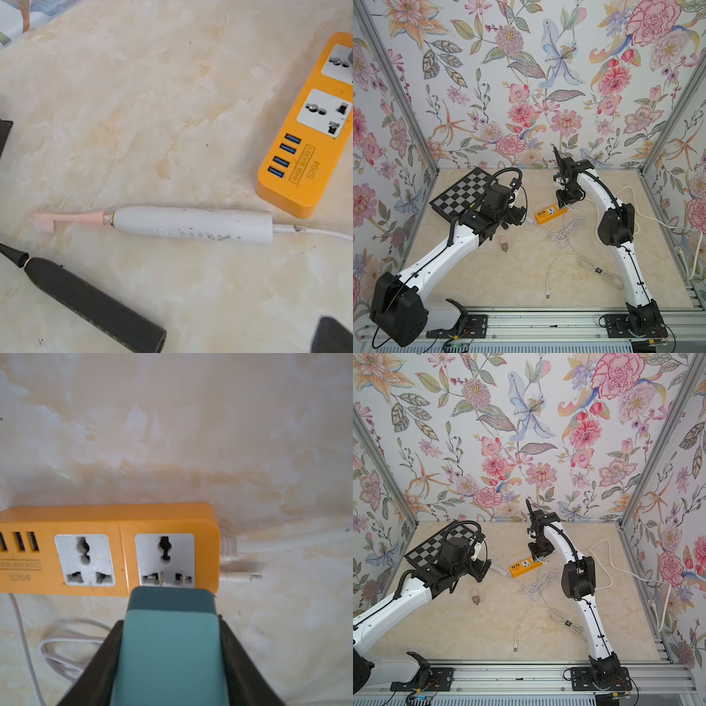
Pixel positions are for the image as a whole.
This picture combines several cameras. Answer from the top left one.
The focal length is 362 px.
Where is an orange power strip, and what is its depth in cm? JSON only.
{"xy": [316, 133], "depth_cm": 29.2}
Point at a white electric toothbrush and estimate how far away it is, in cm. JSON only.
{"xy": [190, 225], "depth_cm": 30.2}
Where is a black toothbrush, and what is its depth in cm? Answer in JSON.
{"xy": [90, 307], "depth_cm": 29.1}
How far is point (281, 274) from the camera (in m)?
0.286
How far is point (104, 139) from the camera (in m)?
0.382
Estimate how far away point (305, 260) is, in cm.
28.6
